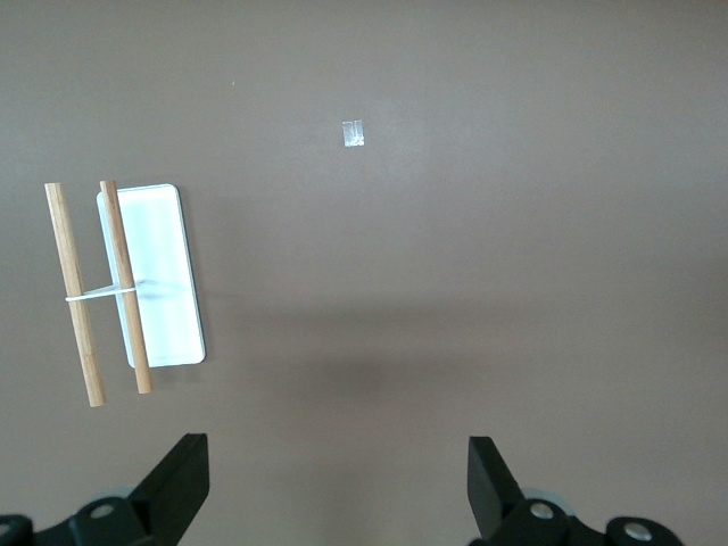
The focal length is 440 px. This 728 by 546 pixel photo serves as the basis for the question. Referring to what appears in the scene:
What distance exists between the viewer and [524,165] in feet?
1.793

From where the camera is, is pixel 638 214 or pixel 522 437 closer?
pixel 638 214

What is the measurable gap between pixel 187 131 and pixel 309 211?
0.186 m

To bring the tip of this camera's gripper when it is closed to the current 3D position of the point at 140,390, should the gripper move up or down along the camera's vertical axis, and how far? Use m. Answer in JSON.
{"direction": "down", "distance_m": 0.067}

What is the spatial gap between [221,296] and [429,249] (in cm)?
28.3

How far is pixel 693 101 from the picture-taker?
1.727 feet

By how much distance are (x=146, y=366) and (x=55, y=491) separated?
33.4cm

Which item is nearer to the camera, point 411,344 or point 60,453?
point 411,344

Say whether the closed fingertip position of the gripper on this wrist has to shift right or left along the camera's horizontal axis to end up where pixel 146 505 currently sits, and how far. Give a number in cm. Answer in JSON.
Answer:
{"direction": "left", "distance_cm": 4.7}

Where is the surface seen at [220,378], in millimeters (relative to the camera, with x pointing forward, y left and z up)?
(608, 204, -139)

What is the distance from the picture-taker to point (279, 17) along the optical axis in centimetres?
53.2

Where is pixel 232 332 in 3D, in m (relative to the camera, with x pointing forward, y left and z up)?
(0.597, 0.183, -0.074)

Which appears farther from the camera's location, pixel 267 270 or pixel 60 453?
pixel 60 453

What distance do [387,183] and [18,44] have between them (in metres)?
0.494

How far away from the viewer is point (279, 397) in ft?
1.994

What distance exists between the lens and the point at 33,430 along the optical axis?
2.078ft

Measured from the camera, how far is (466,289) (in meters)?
0.574

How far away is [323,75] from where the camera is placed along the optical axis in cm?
54.0

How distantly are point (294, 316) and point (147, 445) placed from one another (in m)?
0.291

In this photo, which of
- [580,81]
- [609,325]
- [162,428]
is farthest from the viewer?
[162,428]

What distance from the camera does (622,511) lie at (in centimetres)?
61.2

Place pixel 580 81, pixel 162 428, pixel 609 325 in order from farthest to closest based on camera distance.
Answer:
pixel 162 428
pixel 609 325
pixel 580 81

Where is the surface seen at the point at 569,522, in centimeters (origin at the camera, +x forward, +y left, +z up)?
(10.1, -4.7, -5.7)

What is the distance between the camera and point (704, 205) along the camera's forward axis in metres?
0.544

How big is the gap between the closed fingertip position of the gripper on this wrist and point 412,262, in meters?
0.421

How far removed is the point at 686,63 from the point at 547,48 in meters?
0.164

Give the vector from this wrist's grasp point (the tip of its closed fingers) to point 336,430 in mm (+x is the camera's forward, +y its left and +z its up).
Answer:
(447, 33, -150)
